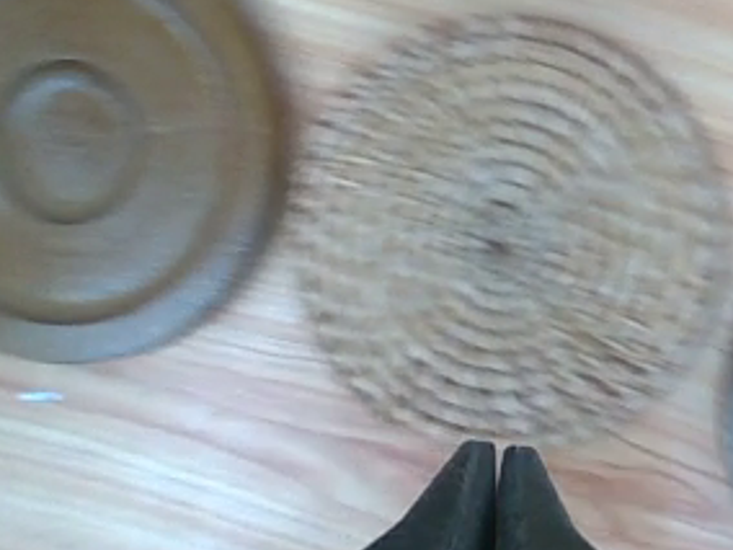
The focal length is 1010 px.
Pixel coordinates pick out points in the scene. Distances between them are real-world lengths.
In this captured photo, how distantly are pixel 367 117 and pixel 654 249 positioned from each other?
77 mm

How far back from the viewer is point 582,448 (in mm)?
247

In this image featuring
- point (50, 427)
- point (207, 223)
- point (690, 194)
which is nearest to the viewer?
point (690, 194)

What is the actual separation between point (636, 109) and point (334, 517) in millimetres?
129

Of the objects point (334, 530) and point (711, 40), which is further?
point (334, 530)

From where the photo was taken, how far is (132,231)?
263 millimetres

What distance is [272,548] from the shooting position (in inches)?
10.54

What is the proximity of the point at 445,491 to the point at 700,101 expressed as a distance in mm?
154

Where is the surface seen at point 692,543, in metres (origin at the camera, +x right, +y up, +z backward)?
(0.082, -0.068, -0.241)

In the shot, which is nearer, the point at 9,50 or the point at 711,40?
the point at 711,40

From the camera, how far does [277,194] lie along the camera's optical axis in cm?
25.6

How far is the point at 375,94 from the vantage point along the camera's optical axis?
0.828 feet

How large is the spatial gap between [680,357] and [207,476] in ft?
0.415

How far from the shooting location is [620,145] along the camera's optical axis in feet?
0.782

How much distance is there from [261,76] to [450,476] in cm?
15.1

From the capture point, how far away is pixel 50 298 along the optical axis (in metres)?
0.268

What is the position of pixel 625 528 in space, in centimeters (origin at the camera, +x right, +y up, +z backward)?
(6.6, -6.4, -24.5)

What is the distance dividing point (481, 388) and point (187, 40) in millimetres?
111

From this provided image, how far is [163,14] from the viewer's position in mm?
260

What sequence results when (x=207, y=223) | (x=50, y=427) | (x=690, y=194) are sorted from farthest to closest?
1. (x=50, y=427)
2. (x=207, y=223)
3. (x=690, y=194)

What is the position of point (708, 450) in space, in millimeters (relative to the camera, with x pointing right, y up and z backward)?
(85, -44, -240)

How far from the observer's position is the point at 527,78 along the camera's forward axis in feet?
0.800
